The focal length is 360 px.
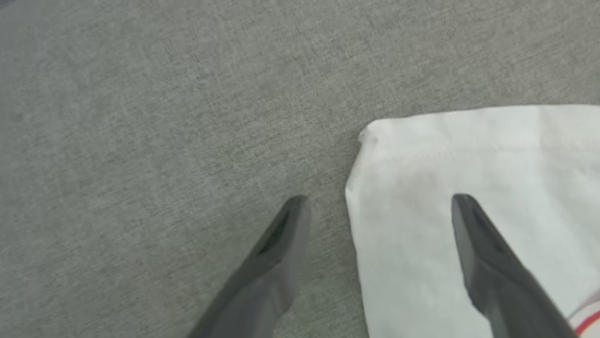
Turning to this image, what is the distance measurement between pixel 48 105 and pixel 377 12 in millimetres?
137

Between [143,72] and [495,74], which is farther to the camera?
[143,72]

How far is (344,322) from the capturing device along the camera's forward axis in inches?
5.34

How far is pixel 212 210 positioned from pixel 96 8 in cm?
9.6

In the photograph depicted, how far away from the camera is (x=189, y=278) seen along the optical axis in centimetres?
14.4

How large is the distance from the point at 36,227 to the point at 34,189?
0.049ft

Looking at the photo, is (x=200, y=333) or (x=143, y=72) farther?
(x=143, y=72)

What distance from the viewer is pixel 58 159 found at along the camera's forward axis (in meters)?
0.155

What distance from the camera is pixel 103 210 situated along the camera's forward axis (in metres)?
0.150

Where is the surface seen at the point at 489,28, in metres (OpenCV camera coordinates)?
(0.077, -0.058, 0.136)

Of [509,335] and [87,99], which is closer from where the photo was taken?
[509,335]

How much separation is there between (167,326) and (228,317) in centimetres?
8.9

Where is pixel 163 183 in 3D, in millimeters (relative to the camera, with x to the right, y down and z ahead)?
(-52, 6, 148)

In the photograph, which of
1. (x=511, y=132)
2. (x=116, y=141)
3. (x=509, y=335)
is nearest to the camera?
(x=509, y=335)

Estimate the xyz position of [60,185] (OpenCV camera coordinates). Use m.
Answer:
(-0.092, 0.006, 0.154)

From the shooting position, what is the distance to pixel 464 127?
0.132 metres

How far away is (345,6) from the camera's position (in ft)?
0.477

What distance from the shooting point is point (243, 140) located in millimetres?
145

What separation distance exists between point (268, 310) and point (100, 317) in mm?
103

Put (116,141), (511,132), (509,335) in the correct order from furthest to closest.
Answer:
(116,141) → (511,132) → (509,335)

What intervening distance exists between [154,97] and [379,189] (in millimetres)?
95

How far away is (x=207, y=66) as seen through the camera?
0.151 metres

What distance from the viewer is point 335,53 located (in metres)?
0.143
